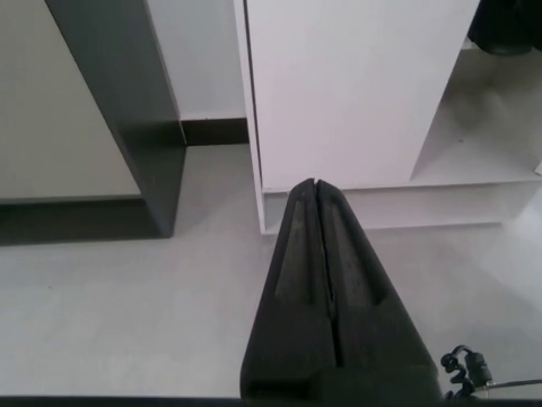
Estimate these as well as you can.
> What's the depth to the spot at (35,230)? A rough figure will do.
57 cm
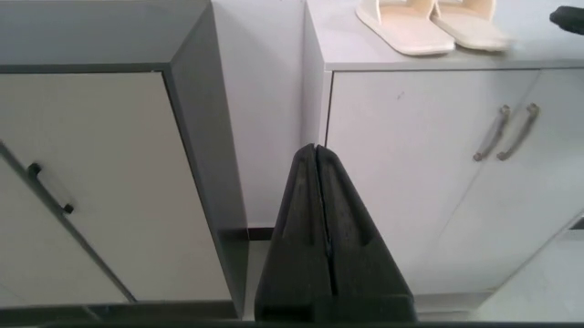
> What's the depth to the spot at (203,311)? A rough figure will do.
66 cm
